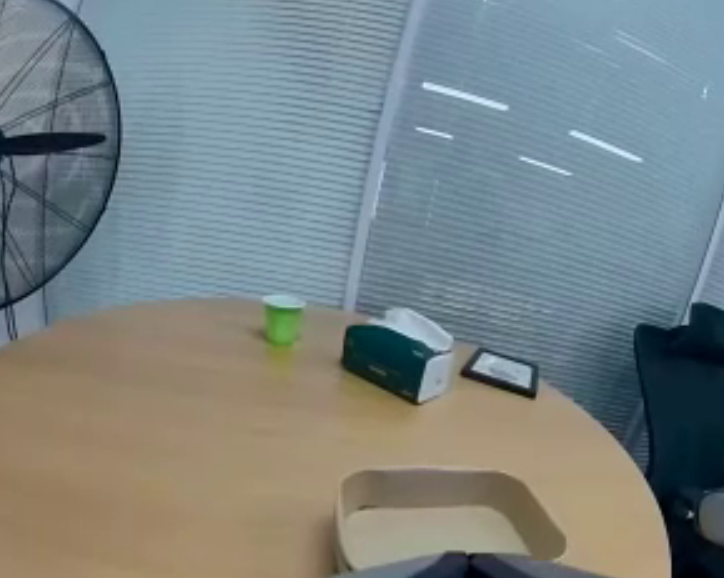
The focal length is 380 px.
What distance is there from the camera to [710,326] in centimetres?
78.0

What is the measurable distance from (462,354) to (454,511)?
0.56 m

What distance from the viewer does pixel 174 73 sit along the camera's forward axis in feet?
3.45

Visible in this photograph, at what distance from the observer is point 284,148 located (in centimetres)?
105.2

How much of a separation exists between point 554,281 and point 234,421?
3.126 ft

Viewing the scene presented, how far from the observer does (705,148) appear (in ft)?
2.91

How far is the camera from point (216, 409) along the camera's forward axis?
0.44 m

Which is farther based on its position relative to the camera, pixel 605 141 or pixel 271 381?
pixel 605 141

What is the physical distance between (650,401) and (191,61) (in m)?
1.59

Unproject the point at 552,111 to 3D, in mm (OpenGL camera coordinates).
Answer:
(495, 519, -950)

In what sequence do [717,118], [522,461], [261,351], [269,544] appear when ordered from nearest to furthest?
[269,544], [522,461], [261,351], [717,118]

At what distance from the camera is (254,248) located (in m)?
1.10

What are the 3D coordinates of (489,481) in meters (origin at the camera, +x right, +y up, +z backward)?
(0.107, -0.167, -0.286)

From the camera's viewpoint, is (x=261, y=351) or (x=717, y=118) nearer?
(x=261, y=351)

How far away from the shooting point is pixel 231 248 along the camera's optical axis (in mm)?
1107

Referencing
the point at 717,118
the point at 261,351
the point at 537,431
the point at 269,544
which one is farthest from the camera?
the point at 717,118

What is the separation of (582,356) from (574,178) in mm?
554

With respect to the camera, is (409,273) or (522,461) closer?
(522,461)

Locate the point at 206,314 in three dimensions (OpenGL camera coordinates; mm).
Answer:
(-319, -44, -786)

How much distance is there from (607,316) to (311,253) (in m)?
0.91

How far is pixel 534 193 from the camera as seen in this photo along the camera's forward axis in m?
1.00

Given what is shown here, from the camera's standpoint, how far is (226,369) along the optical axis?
0.55m

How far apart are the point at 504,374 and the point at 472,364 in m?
0.07
